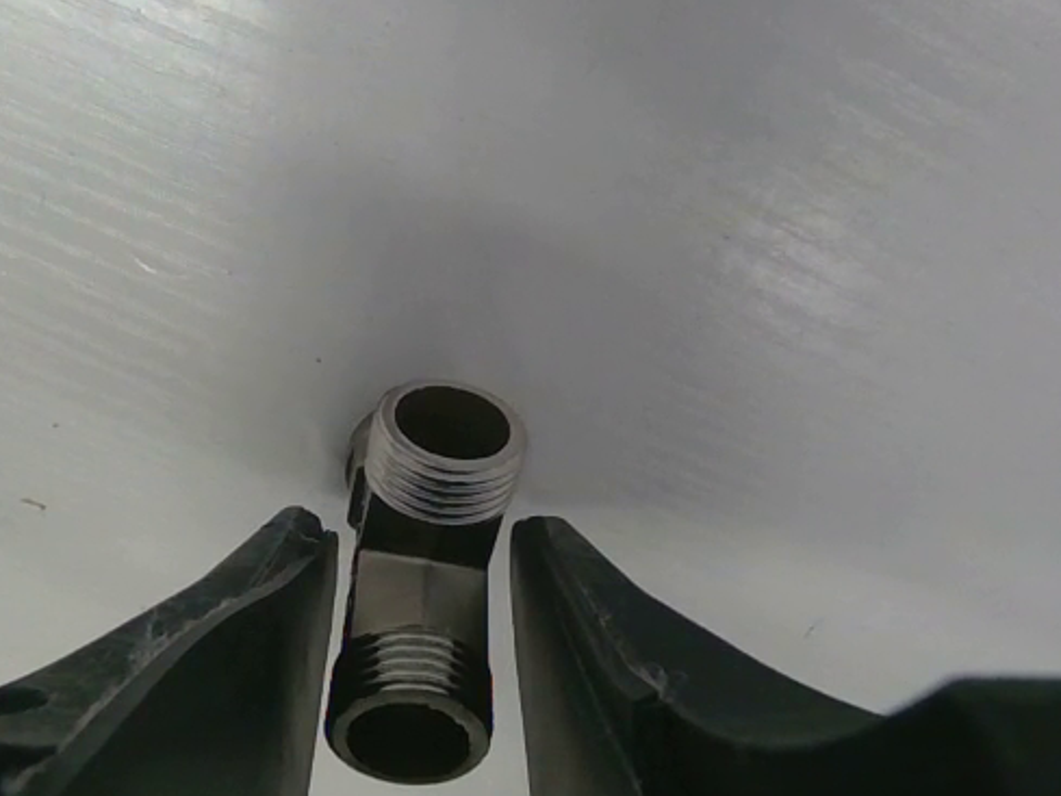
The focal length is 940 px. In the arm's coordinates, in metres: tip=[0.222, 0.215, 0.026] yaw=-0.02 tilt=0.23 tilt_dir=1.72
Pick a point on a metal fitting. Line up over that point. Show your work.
Metal fitting: pixel (439, 441)
Spot straight below the gripper: (419, 518)
Offset right in the picture ≈ 0.003 m
Offset up in the picture ≈ 0.018 m
Picture right, in the arm's axes = (cos(yaw), sin(yaw)) = (cos(-0.02), sin(-0.02)) = (1.000, -0.020)
Picture up, in the arm's axes = (-sin(yaw), cos(yaw)) = (0.020, 1.000)
Move = offset right · picture right + offset up · picture up = 0.003 · (1.000, -0.020) + 0.018 · (0.020, 1.000) = (0.003, 0.018) m
New position = tip + move = (0.222, 0.215) + (0.003, 0.018) = (0.225, 0.233) m
Distance to move = √(0.003² + 0.018²) = 0.018 m
Lined up before moving (within 0.02 m)? 0.018 < 0.02, so yes
